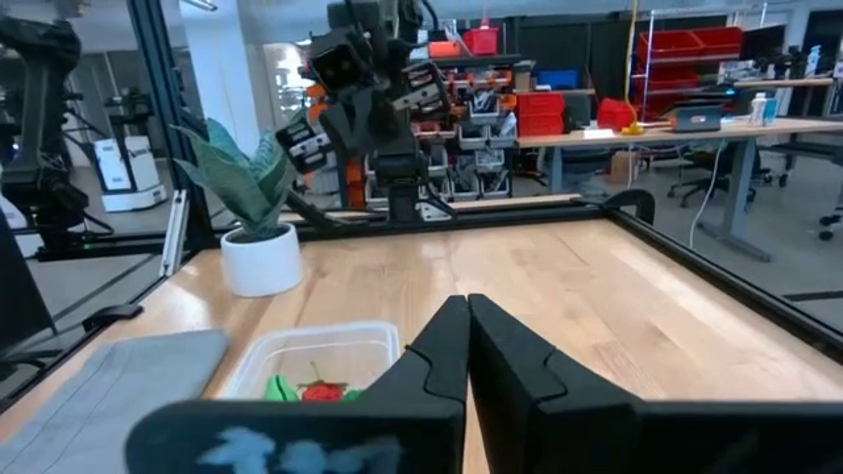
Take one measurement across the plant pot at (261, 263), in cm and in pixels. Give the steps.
Physical span ≈ 9.5 cm
Opposite edges: (223, 266), (299, 255)
Span in pixels = √((299 − 223)² + (266 − 255)²) = 77 px
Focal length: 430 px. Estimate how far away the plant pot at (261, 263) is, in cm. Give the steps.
Distance from the camera = focal length × physical span / span in pixels = 430 × 9.5 / 77 = 53.1 cm
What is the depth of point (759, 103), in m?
2.332
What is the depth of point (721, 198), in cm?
325.2
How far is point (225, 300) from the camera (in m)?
0.547
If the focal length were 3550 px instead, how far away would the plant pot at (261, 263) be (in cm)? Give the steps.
Distance from the camera = focal length × physical span / span in pixels = 3550 × 9.5 / 77 = 438.0 cm
